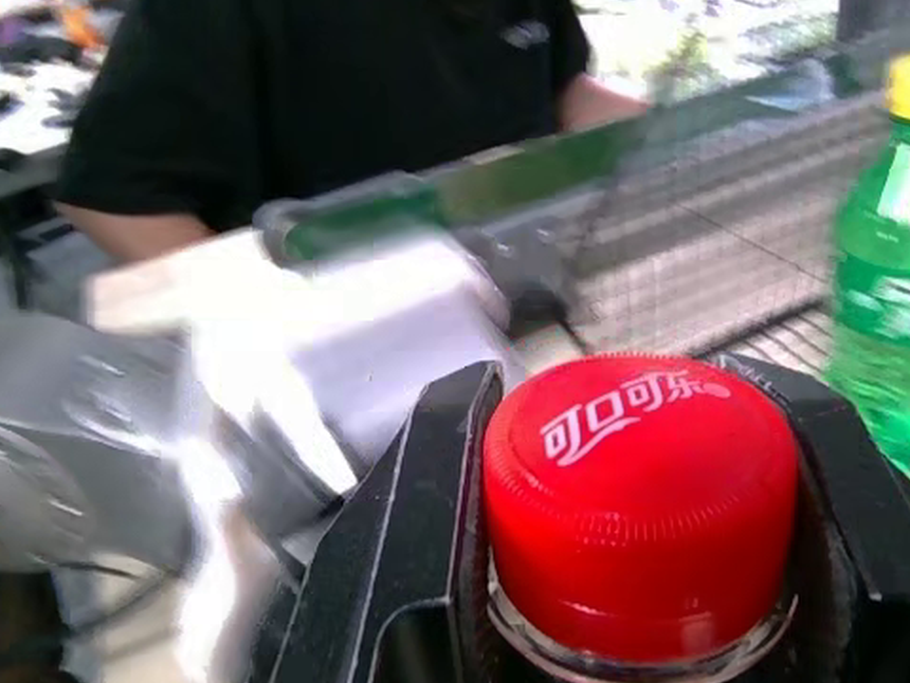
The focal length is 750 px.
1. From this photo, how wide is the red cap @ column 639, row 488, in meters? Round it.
About 0.03 m
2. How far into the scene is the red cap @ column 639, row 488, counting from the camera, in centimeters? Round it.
About 6 cm
